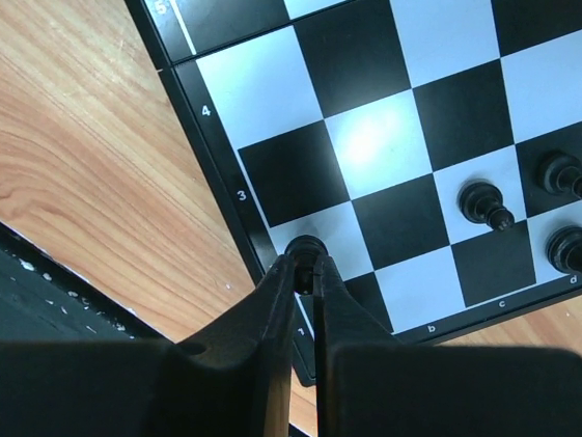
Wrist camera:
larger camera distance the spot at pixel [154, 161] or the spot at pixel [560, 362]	the spot at pixel [154, 161]
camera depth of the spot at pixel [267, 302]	10 centimetres
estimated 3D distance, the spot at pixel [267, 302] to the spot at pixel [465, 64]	10 centimetres
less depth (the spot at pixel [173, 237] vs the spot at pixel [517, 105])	the spot at pixel [517, 105]
